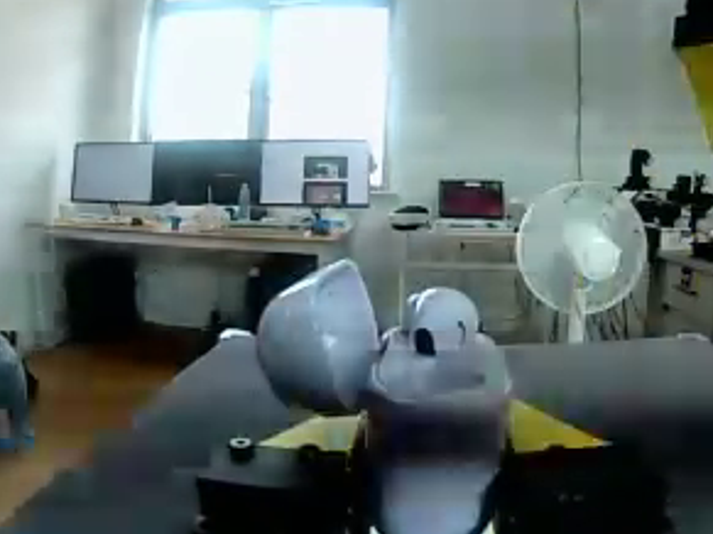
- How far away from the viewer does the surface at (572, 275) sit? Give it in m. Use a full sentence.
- Along the camera's viewing axis, the surface at (572, 275) is 1.1 meters out.
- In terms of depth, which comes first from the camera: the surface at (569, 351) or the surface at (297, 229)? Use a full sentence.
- Looking at the surface at (569, 351) and the surface at (297, 229), the camera sits closer to the surface at (569, 351).
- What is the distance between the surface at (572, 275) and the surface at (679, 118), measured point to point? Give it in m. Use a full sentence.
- Taking depth into account, the surface at (572, 275) and the surface at (679, 118) are 2.1 meters apart.
